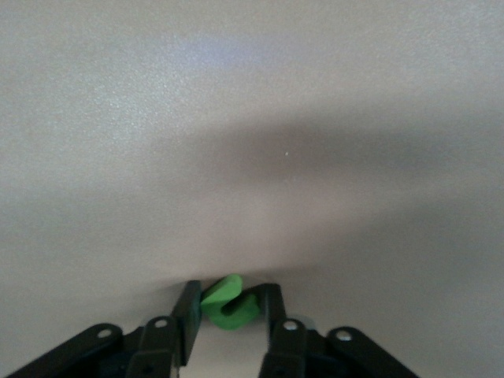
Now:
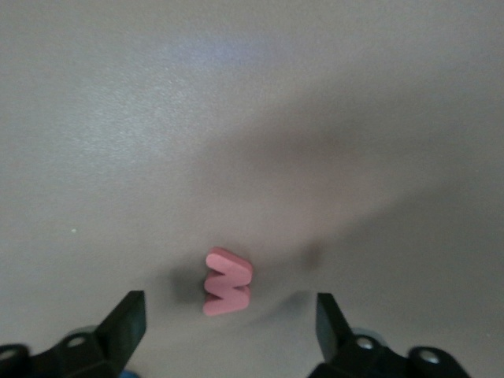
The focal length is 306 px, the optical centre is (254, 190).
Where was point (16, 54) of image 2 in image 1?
[162, 249]
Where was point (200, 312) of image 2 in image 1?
out of view
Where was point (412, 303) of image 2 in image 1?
out of view
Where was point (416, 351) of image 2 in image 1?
on the gripper
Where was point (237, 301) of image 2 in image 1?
out of view
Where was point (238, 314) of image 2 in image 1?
out of view
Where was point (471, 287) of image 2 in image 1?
out of view
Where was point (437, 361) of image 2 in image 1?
on the gripper
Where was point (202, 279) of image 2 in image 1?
out of view
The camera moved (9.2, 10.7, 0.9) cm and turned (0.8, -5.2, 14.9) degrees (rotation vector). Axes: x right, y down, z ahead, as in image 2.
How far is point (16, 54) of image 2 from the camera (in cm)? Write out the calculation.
Match in image 1: (162, 249)
Lens distortion: small
Corrected for the turn = (162, 249) rotated by (-0.8, 5.2, -14.9) degrees = (209, 270)
Shift in y = 270 − 54 = 216 px
Pixels from centre = 270 − 190 = 80 px
Depth = (focal length × move down − pixels from centre × move ahead) / shift = (306 × 10.7 − 80 × 0.9) / 216 = (3274.2 − 72) / 216 = 3202.2 / 216 = 14.8 cm
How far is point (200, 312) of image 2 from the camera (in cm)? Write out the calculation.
Match in image 1: out of view, so can't triangulate
Depth ≈ 17.0 cm
